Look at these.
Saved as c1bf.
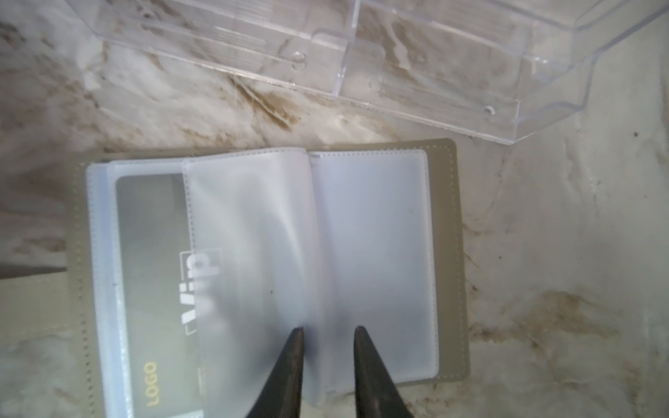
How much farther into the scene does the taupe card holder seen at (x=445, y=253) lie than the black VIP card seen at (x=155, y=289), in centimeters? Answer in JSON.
{"estimate_cm": 2.1}

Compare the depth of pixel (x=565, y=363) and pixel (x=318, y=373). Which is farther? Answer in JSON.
{"estimate": "pixel (x=565, y=363)"}

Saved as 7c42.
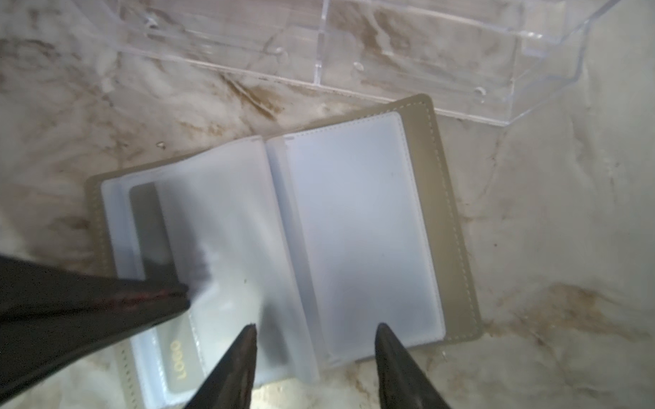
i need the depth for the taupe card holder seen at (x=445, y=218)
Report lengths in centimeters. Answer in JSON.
{"estimate_cm": 12.0}

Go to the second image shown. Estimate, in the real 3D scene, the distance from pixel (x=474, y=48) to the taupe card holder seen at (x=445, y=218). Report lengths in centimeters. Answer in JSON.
{"estimate_cm": 8.1}

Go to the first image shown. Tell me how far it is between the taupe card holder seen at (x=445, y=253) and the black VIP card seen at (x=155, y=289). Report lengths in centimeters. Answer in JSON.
{"estimate_cm": 13.1}

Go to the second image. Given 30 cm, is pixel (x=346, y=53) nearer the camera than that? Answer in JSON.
{"estimate": true}

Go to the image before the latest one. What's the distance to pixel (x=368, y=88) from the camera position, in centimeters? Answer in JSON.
{"estimate_cm": 11.1}

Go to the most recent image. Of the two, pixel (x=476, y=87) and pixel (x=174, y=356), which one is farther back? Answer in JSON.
{"estimate": "pixel (x=476, y=87)"}

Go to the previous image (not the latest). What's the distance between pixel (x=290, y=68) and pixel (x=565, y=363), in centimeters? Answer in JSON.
{"estimate_cm": 20.2}

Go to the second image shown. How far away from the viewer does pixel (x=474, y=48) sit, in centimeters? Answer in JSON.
{"estimate_cm": 12.3}

